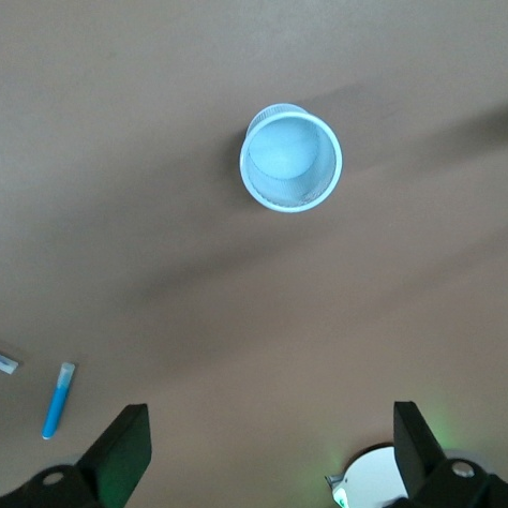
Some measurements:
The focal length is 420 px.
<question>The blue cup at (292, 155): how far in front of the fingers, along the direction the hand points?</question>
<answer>approximately 30.4cm</answer>
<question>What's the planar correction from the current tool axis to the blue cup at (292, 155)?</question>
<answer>0.6cm right, 13.7cm up</answer>
